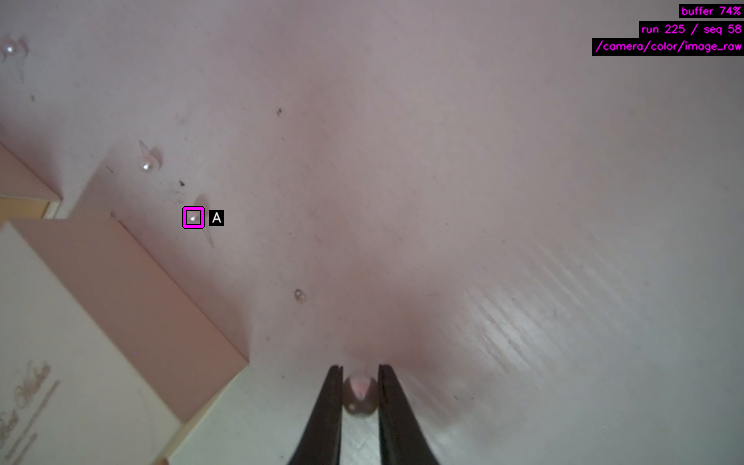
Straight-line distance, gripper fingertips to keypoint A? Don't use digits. ten centimetres
